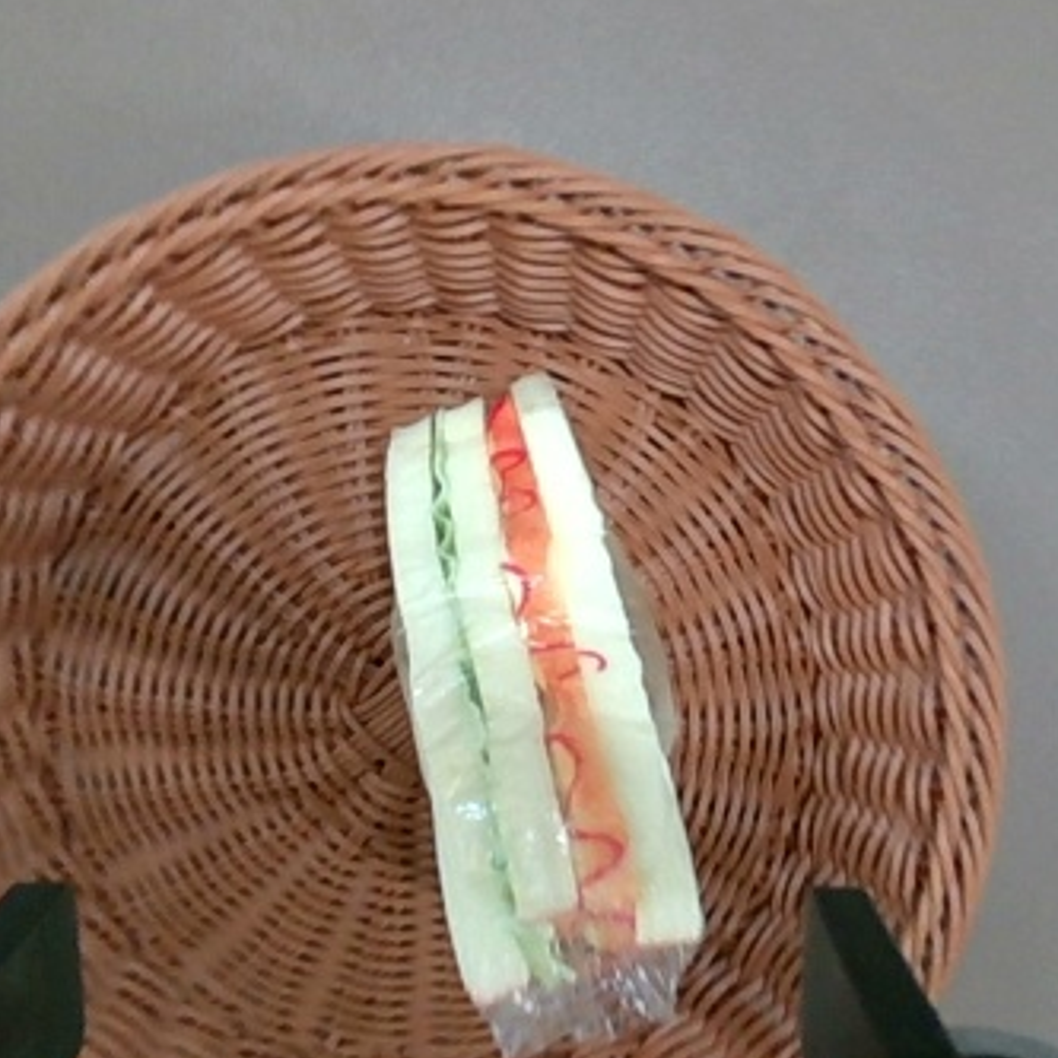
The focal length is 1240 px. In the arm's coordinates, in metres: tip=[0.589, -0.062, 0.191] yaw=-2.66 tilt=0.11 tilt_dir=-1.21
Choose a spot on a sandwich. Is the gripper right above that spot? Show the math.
Sandwich: pixel (538, 703)
Spot straight below the gripper: (475, 744)
Offset right in the image ≈ 0.013 m
Offset up in the image ≈ 0.008 m
Image right, in the arm's axes = (cos(yaw), sin(yaw)) = (cos(-2.66), sin(-2.66)) = (-0.886, -0.463)
Image up, in the arm's axes = (-sin(yaw), cos(yaw)) = (0.463, -0.886)
Move = offset right × image right + offset up × image up = 0.013 × (-0.886, -0.463) + 0.008 × (0.463, -0.886) = (-0.008, -0.013) m
Goal = tip + move = (0.589, -0.062) + (-0.008, -0.013) = (0.581, -0.075) m
Length of the move = √((-0.008)² + (-0.013)²) = 0.015 m
Lined up (within 0.02 m)? 0.015 < 0.02, so yes
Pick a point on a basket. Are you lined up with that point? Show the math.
Basket: pixel (122, 691)
Spot straight below the gripper: (475, 744)
Offset right in the image ≈ -0.103 m
Offset up in the image ≈ -0.006 m (measured parallel to the ground, though from here the point appears above the landing spot)
Image right, in the arm's axes = (cos(yaw), sin(yaw)) = (cos(-2.66), sin(-2.66)) = (-0.886, -0.463)
Image up, in the arm's axes = (-sin(yaw), cos(yaw)) = (0.463, -0.886)
Move = offset right × image right + offset up × image up = -0.103 × (-0.886, -0.463) + (-0.006) × (0.463, -0.886) = (0.088, 0.053) m
Goal = tip + move = (0.589, -0.062) + (0.088, 0.053) = (0.677, -0.009) m
Length of the move = √(0.088² + 0.053²) = 0.103 m
Lined up (within 0.02 m)? 0.103 ≥ 0.02, so no
